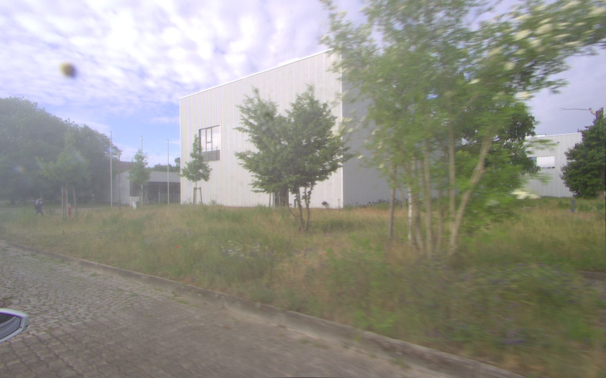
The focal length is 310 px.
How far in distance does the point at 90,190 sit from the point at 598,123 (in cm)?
7904

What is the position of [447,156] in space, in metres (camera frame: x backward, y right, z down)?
(-4.29, 2.00, -0.51)

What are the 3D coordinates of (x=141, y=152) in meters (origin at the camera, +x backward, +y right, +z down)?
(-31.17, -16.30, -4.07)

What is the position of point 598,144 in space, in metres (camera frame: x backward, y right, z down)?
(-41.07, 39.14, -6.44)

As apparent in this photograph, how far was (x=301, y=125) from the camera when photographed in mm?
8940

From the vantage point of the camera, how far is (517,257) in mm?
5276

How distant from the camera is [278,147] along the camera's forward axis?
28.0 ft

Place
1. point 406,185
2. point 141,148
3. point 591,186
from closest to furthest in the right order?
point 406,185 < point 141,148 < point 591,186

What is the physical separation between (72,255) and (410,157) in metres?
8.02

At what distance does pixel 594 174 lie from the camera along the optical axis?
41.7 meters

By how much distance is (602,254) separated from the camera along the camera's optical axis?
5701 millimetres

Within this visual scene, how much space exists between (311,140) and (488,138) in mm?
5746

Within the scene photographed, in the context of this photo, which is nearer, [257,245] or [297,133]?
[257,245]

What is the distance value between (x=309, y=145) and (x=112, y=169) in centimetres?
5659

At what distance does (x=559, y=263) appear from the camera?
218 inches

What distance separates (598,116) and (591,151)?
543 cm

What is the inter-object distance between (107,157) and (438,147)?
6286 centimetres

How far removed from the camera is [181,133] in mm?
42751

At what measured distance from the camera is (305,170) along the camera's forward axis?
9199 millimetres

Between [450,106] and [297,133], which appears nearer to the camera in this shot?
[450,106]

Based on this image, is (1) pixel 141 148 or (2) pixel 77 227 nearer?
(2) pixel 77 227

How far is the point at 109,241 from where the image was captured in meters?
8.26

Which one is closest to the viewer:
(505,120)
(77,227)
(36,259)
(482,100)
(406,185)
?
(505,120)
